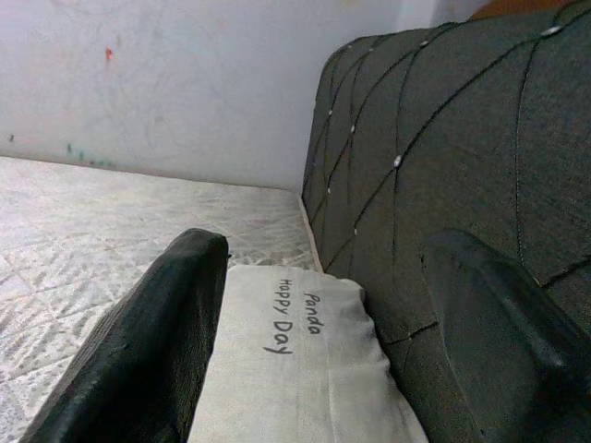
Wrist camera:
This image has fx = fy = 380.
Between the surface at x=534, y=163 and the surface at x=150, y=185, which is further from where the shot was taken?
Probably the surface at x=150, y=185.
Depth to the surface at x=308, y=185, please.
Maybe 119.6 centimetres.
Camera-to-surface at x=537, y=270 range?
The camera is 26.7 centimetres from the surface at x=537, y=270.
Find the difference in distance from the camera, the surface at x=129, y=180 versus the surface at x=399, y=147.
Around 69.3 centimetres deeper.
